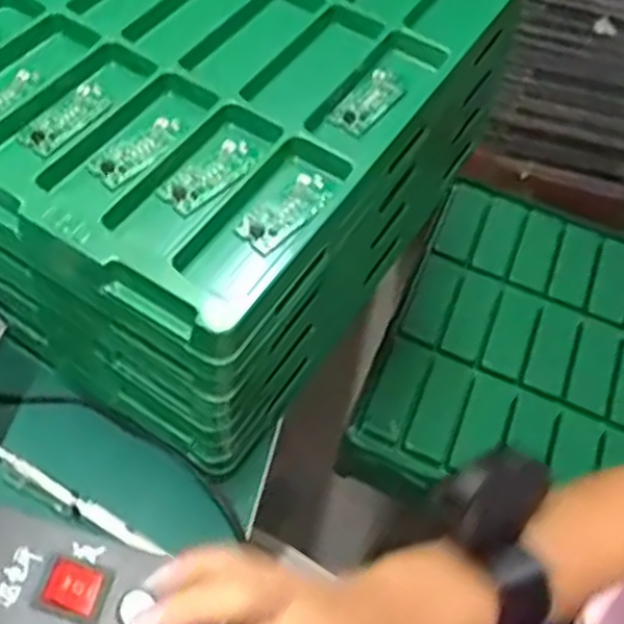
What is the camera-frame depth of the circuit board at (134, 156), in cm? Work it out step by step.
Edge pixels: (92, 174), (179, 121)
Physical size parallel to the image plane ≈ 5.4 cm
Size in the image = sqrt((179 - 92)^2 + (174 - 121)^2) = 102 px
Focal length ≈ 790 px
Depth = focal length * physical size / size in the image = 790 * 5.4 / 102 = 41.8 cm
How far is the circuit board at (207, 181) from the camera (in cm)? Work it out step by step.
Edge pixels: (166, 203), (252, 147)
Physical size parallel to the image plane ≈ 5.3 cm
Size in the image = sqrt((252 - 166)^2 + (203 - 147)^2) = 103 px
Depth = focal length * physical size / size in the image = 790 * 5.3 / 103 = 40.7 cm
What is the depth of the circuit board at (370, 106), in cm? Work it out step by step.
Edge pixels: (395, 73), (341, 128)
Physical size parallel to the image plane ≈ 4.4 cm
Size in the image = sqrt((395 - 341)^2 + (128 - 73)^2) = 77 px
Depth = focal length * physical size / size in the image = 790 * 4.4 / 77 = 45.1 cm
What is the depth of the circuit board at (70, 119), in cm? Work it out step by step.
Edge pixels: (28, 147), (102, 89)
Physical size parallel to the image plane ≈ 5.1 cm
Size in the image = sqrt((102 - 28)^2 + (147 - 89)^2) = 94 px
Depth = focal length * physical size / size in the image = 790 * 5.1 / 94 = 42.9 cm
